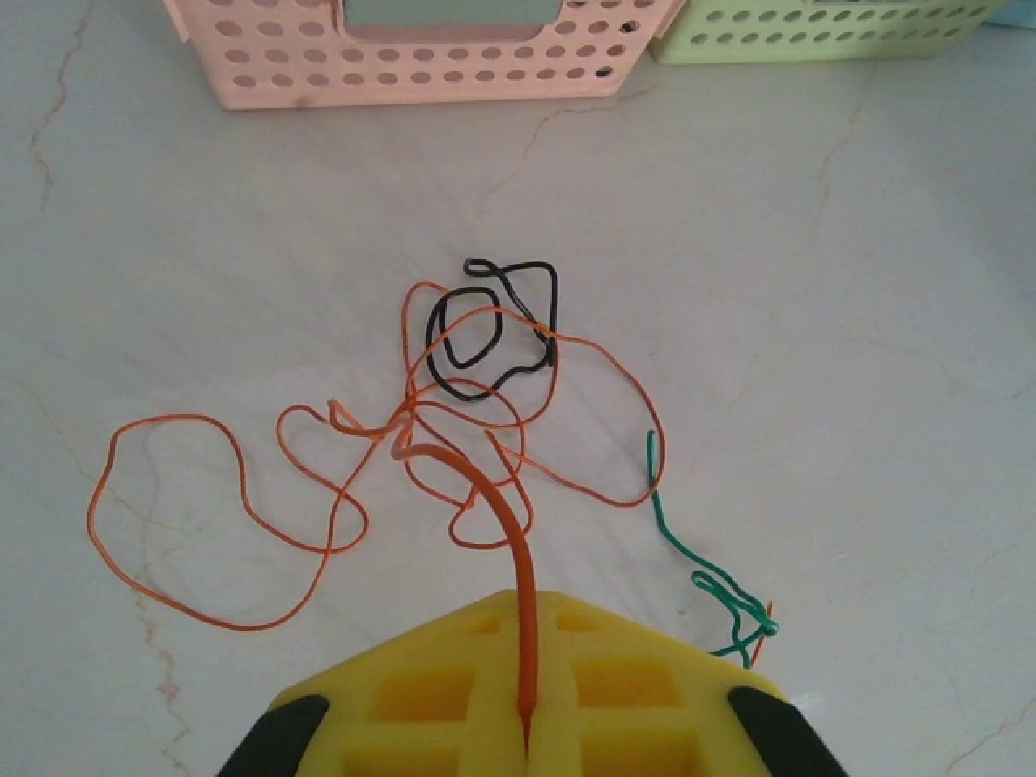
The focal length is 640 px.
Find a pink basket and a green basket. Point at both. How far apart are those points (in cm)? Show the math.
Pink basket: pixel (267, 52), depth ~ 24.5 cm
Green basket: pixel (714, 31), depth ~ 30.9 cm
Offset in the image plane ~ 19.8 cm
Depth offset = 30.9 - 24.5 = 6.4 cm
Distance = sqrt(offset in the image plane**2 + depth offset**2) = sqrt(19.8**2 + 6.4**2) = 20.8 cm
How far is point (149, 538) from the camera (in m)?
0.240
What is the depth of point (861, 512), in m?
0.305
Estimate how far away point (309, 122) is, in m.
0.290
